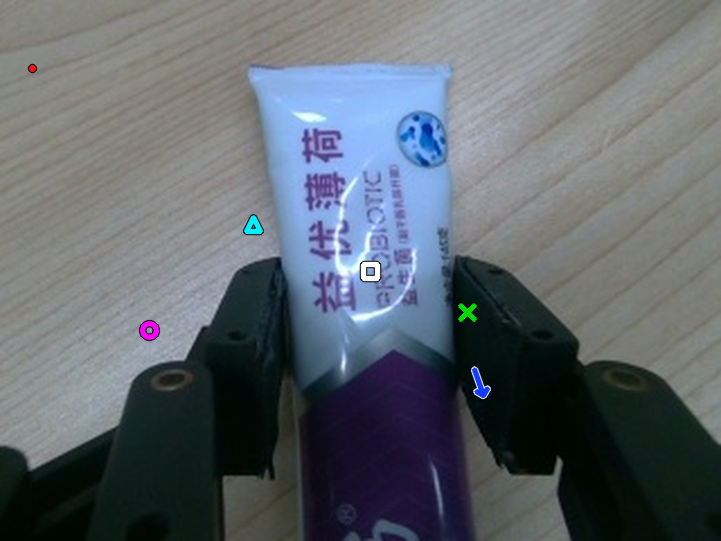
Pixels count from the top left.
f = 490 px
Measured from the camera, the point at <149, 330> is 11 cm away.
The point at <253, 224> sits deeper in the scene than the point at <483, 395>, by 3 cm.
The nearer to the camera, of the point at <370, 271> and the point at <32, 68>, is the point at <370, 271>.
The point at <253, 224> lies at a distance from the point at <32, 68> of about 7 cm.
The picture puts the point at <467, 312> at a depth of 9 cm.
